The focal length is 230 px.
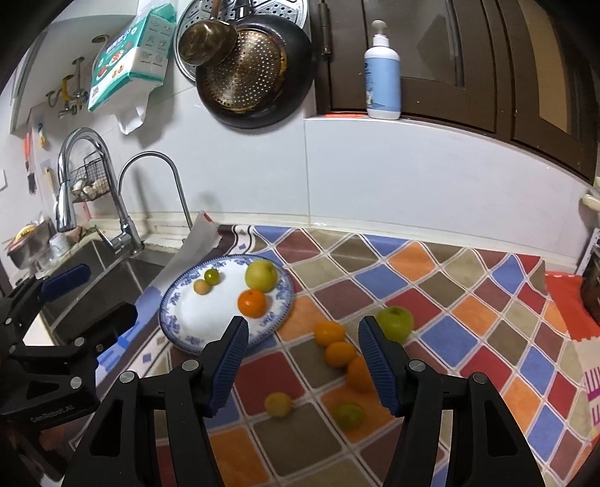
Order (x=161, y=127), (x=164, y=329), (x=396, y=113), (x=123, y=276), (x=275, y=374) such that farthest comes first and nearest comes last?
(x=123, y=276) > (x=161, y=127) > (x=396, y=113) > (x=164, y=329) > (x=275, y=374)

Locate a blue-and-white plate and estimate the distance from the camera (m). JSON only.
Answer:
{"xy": [179, 318], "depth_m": 0.309}

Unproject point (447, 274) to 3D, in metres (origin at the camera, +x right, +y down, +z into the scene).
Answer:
(0.261, 0.029, 0.361)

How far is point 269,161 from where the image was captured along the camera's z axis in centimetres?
40.2

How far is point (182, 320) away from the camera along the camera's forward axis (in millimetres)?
307

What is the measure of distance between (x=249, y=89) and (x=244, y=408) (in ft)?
1.44

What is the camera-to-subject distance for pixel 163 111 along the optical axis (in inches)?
15.01

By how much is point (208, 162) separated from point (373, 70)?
1.209 feet

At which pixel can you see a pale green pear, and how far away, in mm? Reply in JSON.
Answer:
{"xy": [261, 276], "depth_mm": 337}

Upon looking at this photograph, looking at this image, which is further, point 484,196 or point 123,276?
point 123,276

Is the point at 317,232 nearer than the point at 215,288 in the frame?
No

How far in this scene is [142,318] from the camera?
0.32 meters

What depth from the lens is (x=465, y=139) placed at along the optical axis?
0.27 meters

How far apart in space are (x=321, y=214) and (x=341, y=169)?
0.10 meters

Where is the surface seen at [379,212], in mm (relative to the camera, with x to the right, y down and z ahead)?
(138, -82, 398)

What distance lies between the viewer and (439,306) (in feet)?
1.00

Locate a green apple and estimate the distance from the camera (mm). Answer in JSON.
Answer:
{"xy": [394, 323], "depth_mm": 245}

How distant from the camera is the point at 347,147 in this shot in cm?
34.9

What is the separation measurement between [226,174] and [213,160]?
45 mm

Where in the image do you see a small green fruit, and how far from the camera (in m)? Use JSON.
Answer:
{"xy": [211, 276], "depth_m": 0.368}

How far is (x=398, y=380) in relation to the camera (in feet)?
0.23
